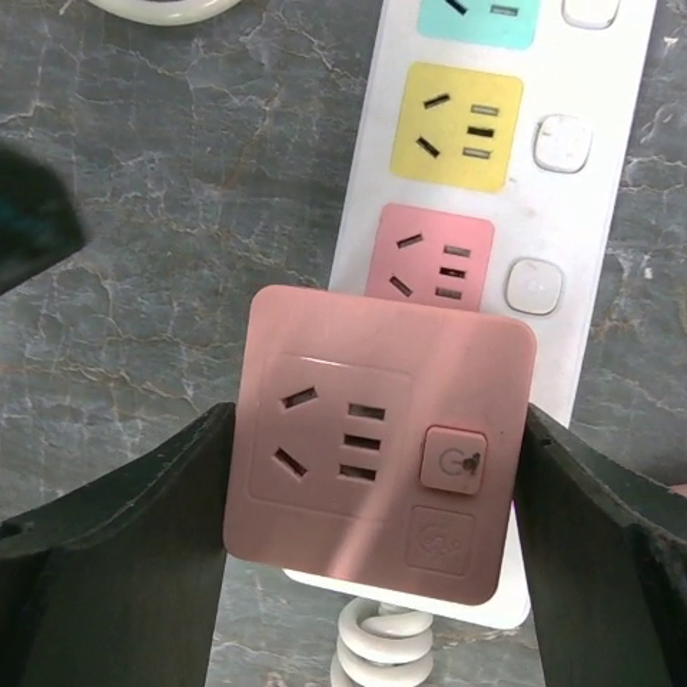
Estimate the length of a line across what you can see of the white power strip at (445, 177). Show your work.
Physical span ≈ 7.7 cm
Edges: (354, 159), (612, 212)
Apparent span = √((612 - 354)² + (212 - 159)²) = 263 px
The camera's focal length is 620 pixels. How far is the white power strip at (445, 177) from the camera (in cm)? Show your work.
Distance = focal length × physical span / apparent span = 620 × 7.7 / 263 = 18.2 cm
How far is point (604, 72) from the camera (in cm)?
17.7
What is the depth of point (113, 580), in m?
0.076
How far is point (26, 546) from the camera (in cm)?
6.5
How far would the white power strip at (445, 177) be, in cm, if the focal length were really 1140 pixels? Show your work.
Distance = focal length × physical span / apparent span = 1140 × 7.7 / 263 = 33.4 cm
